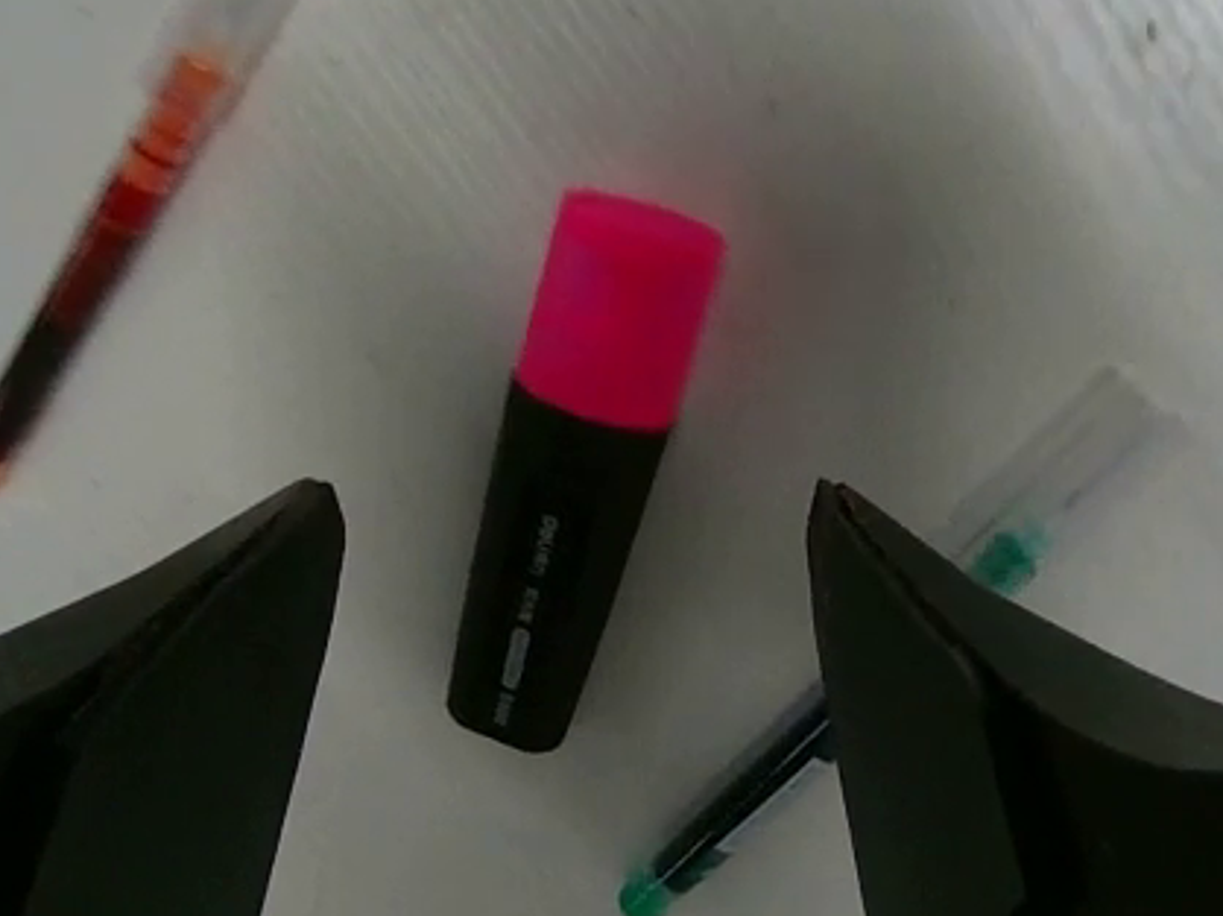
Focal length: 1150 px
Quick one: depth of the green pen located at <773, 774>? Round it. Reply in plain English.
The depth is 21 centimetres.

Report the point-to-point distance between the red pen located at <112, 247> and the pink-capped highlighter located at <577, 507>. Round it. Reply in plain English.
Roughly 10 centimetres.

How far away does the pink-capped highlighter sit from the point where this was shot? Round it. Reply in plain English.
Roughly 19 centimetres.

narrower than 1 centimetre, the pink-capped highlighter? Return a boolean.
false

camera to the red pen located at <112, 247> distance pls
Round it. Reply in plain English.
It's roughly 20 centimetres from the lens.

